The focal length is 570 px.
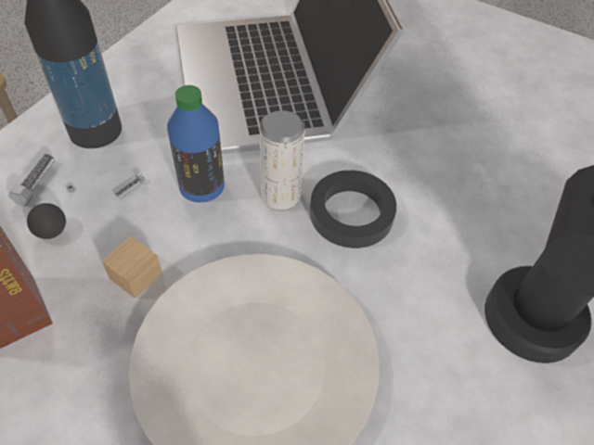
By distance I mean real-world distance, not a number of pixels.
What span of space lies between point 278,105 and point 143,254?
0.330 meters

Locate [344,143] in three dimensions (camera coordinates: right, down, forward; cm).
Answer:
(7.0, -11.6, 84.1)

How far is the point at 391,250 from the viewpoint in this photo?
730 millimetres

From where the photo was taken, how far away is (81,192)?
0.768 m

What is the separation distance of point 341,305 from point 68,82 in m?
0.437

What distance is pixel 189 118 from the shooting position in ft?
2.174

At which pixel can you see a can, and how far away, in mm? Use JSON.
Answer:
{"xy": [281, 158], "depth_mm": 678}

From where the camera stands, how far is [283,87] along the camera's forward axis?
2.922 ft

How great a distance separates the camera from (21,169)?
789mm

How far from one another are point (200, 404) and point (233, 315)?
108 mm

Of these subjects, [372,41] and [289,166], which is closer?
[289,166]

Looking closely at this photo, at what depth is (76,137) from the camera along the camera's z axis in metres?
0.802

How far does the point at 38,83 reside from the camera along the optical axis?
2.121m

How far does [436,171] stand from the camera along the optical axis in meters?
0.813

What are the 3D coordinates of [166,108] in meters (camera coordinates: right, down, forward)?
(-0.198, -0.174, 0.871)

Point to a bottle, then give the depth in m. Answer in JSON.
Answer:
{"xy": [196, 146], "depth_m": 0.681}

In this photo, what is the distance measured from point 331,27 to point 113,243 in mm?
450

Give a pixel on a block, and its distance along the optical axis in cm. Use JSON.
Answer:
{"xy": [132, 266], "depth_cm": 65.6}

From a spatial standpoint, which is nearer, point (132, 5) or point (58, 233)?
point (58, 233)

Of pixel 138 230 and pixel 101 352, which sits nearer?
pixel 101 352

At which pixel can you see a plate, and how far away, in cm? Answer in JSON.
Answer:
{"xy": [254, 358], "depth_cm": 63.3}
